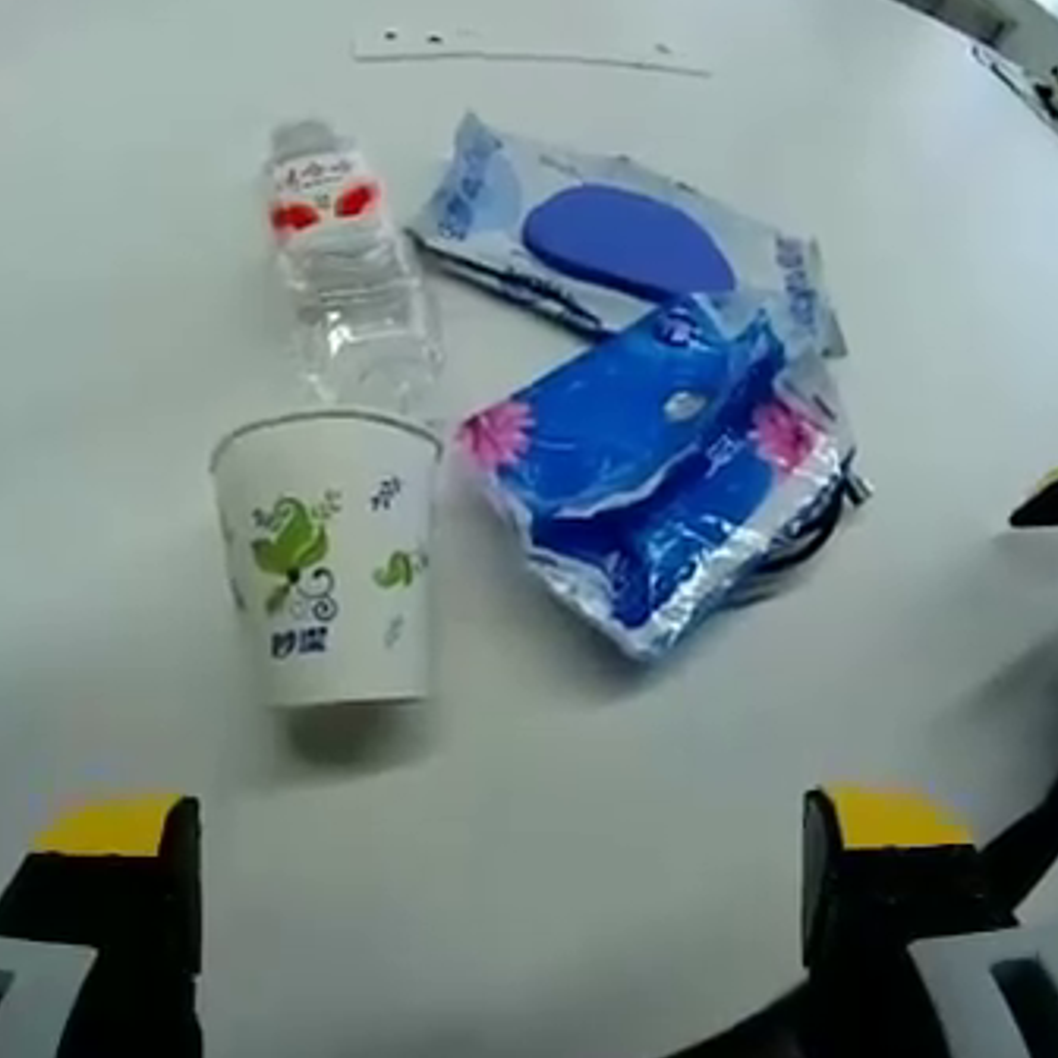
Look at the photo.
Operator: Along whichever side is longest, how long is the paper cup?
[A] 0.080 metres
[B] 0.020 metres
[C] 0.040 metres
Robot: A
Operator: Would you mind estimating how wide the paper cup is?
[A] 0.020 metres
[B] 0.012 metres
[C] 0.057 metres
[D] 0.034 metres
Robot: C
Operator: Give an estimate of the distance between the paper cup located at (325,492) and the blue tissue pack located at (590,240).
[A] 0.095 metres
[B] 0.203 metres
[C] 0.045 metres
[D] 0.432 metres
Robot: B
